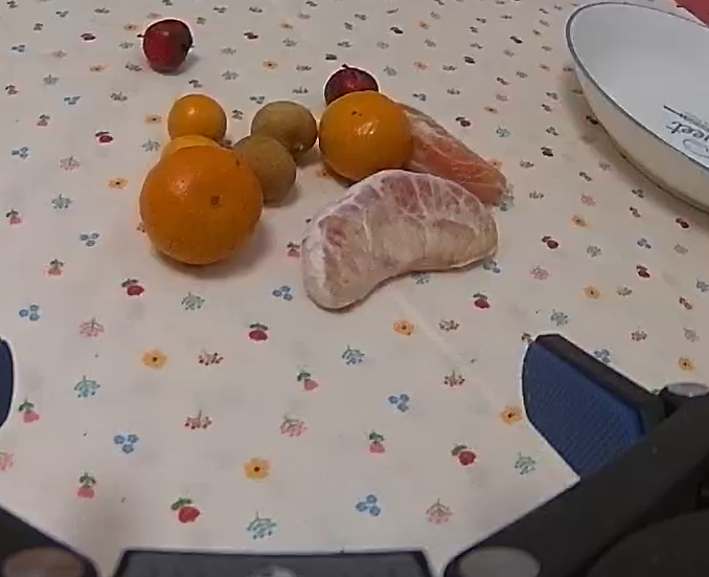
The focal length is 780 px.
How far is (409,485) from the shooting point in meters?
0.24

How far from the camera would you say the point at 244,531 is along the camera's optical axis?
8.39 inches

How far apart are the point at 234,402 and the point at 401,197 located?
0.357ft

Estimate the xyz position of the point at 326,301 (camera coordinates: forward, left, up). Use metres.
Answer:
(0.276, 0.010, -0.004)

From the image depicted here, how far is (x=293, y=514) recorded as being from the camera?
0.22 m

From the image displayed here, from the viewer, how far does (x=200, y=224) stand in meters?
0.26

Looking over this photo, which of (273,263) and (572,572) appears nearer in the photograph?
(572,572)

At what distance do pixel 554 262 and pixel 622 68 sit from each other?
19.4 centimetres

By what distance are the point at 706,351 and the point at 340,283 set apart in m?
0.16

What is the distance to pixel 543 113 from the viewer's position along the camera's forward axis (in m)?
0.41

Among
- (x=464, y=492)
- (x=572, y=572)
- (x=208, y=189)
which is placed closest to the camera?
(x=572, y=572)

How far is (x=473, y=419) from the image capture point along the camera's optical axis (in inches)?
10.26

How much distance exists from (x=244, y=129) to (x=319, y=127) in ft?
0.13

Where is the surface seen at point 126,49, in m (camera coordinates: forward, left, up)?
(0.369, 0.116, 0.119)

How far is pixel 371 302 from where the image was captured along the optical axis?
287 mm

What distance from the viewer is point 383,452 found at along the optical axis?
243 mm

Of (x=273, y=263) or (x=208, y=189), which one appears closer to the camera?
(x=208, y=189)

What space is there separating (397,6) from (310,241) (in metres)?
0.25

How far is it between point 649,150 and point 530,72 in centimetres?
11.6

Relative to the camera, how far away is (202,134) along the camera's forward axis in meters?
0.31

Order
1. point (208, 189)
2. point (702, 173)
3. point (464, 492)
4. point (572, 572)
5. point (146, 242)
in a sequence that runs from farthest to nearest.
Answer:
point (702, 173), point (146, 242), point (208, 189), point (464, 492), point (572, 572)

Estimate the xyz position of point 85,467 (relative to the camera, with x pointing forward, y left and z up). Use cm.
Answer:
(21.3, 7.6, -5.4)
